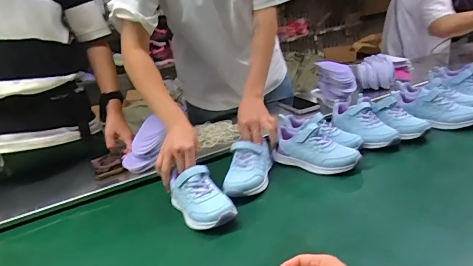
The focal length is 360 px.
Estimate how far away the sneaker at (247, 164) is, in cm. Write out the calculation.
Edges: (245, 140), (245, 196)
Actual size across the line of sight ~ 12.0 cm
Size in the image = 196 - 140 = 56 px
Depth = focal length * actual size / size in the image = 360 * 12.0 / 56 = 77.1 cm
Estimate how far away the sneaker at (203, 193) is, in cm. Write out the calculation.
Edges: (174, 170), (215, 227)
Actual size across the line of sight ~ 13.6 cm
Size in the image = sqrt((215 - 174)**2 + (227 - 170)**2) = 70 px
Depth = focal length * actual size / size in the image = 360 * 13.6 / 70 = 69.9 cm
